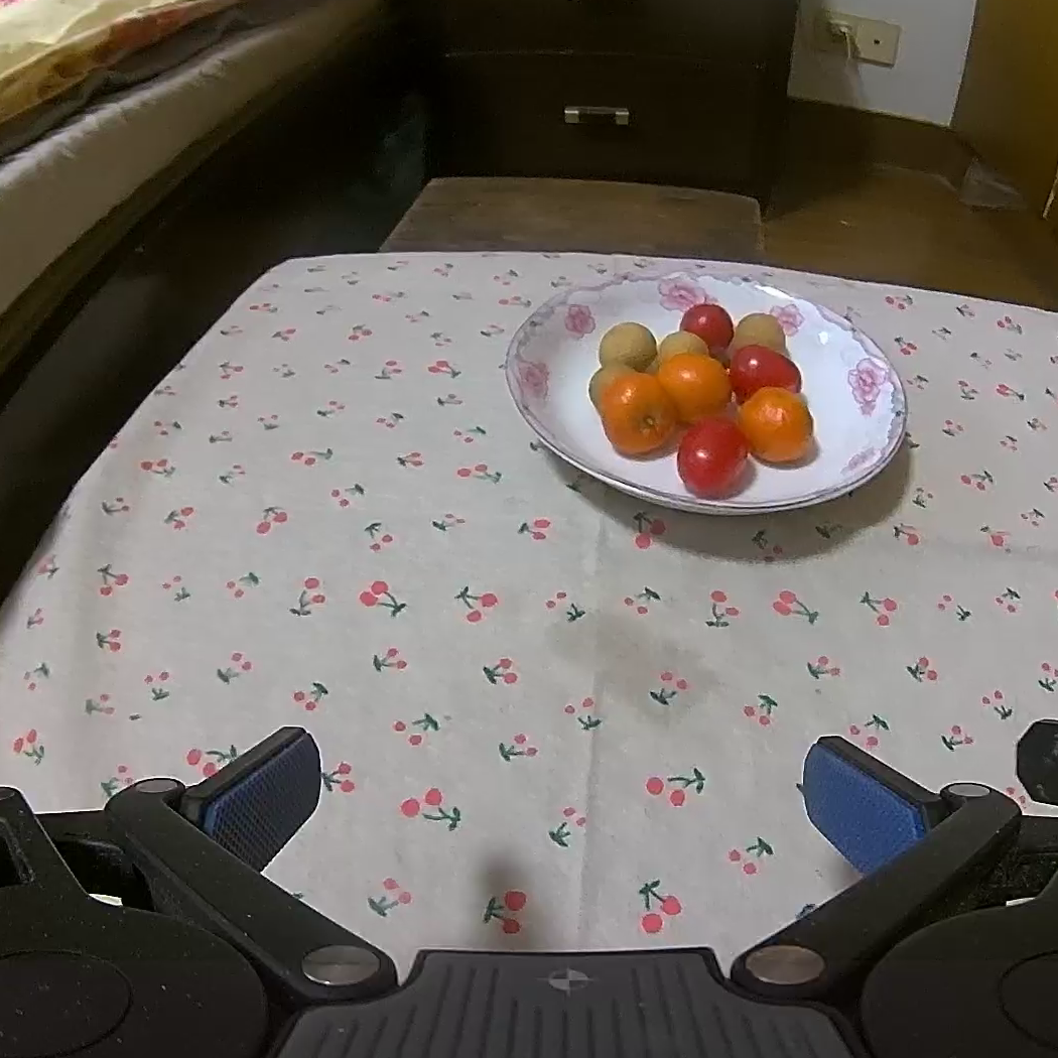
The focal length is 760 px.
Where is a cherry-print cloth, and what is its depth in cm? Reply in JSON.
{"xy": [566, 695], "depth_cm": 26.3}
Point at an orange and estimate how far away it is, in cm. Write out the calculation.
Position in the image: (779, 426)
Edges: (764, 388), (789, 461)
Apparent span = sqrt((789 - 764)^2 + (461 - 388)^2) = 77 px
Physical span ≈ 3.4 cm
Distance from the camera = focal length * physical span / apparent span = 760 * 3.4 / 77 = 33.6 cm
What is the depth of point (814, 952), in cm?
6.2
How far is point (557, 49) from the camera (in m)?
0.879
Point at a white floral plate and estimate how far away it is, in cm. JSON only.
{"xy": [851, 386], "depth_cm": 34.8}
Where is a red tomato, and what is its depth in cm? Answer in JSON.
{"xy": [711, 453], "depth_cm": 30.3}
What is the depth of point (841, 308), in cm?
42.4
